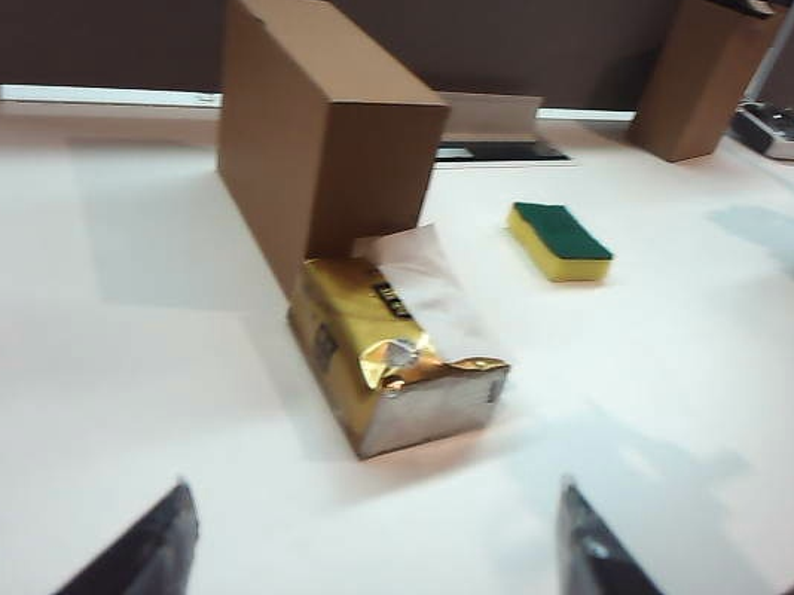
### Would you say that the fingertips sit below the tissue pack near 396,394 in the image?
Yes

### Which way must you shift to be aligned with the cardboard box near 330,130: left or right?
Left

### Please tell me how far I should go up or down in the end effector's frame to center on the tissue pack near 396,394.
Down: 192 millimeters

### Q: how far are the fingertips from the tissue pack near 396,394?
Approx. 306 millimeters

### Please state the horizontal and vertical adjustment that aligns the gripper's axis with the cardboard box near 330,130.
Left: 65 millimeters / down: 70 millimeters

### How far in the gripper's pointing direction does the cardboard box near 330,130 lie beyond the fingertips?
Approx. 350 millimeters

